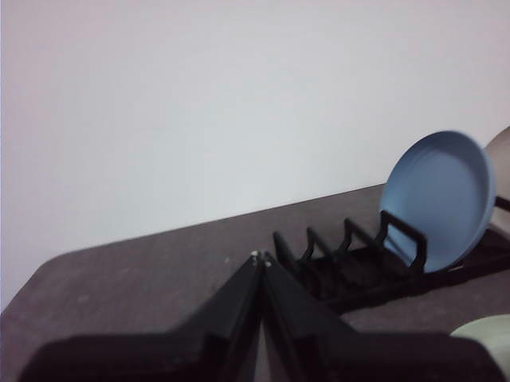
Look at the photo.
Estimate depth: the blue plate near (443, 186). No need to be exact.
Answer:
508 mm
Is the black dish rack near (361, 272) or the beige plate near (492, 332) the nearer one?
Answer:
The beige plate
